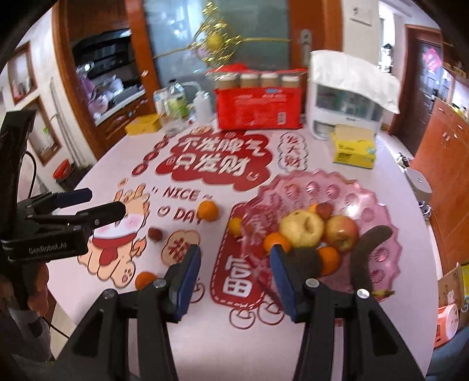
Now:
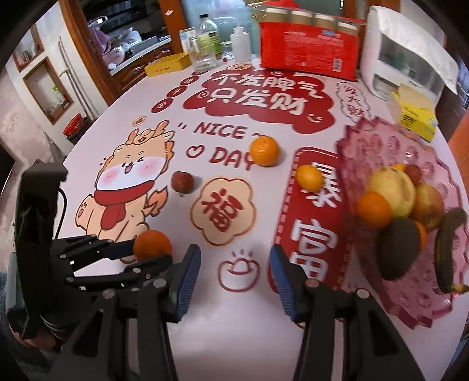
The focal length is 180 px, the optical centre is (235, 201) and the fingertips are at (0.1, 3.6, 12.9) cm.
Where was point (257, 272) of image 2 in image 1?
[203, 290]
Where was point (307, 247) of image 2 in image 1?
[236, 273]
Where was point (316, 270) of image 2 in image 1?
[243, 288]
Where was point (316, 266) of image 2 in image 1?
[244, 285]
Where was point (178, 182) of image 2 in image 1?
[153, 234]
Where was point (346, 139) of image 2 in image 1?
[259, 197]
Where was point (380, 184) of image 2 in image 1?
[283, 225]
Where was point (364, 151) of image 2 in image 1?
[280, 200]
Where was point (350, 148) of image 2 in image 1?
[263, 202]
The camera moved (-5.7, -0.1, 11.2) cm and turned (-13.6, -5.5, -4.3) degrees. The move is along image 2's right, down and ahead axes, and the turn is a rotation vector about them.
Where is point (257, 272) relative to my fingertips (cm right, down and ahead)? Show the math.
Match in image 1: (203, 290)
Lens distortion: too large to triangulate
Depth ≈ 17.7 cm
Right of the camera ≈ 2.4 cm
Down from the camera ≈ 7.4 cm
Offset = (right, down, depth) − fingertips = (2.4, 7.4, 17.7) − (0.1, 3.6, 12.9) = (2.3, 3.8, 4.8) cm
Would closing now pinch that exact spot? no
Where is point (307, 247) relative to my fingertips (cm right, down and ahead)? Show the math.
Match in image 1: (236, 273)
Lens distortion: too large to triangulate
Depth ≈ 18.2 cm
Right of the camera ≈ 7.9 cm
Down from the camera ≈ 5.0 cm
Offset = (right, down, depth) − fingertips = (7.9, 5.0, 18.2) − (0.1, 3.6, 12.9) = (7.8, 1.4, 5.3) cm
Would closing now pinch that exact spot? no
